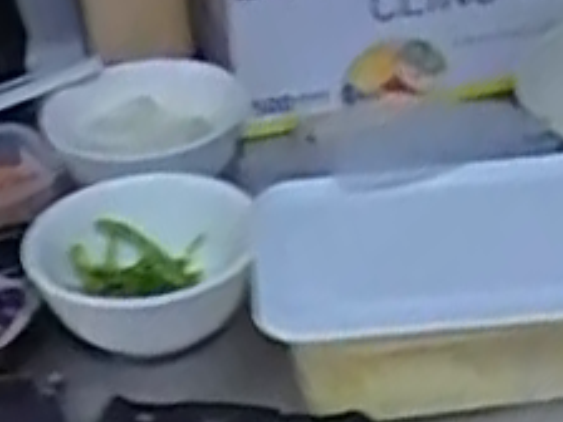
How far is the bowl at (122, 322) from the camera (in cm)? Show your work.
Endpoints: (19, 259), (251, 259)
True size ≈ 11.7 cm
Size in the image = 251 − 19 = 232 px
Focal length ≈ 1420 px
Depth = focal length × true size / size in the image = 1420 × 11.7 / 232 = 71.6 cm
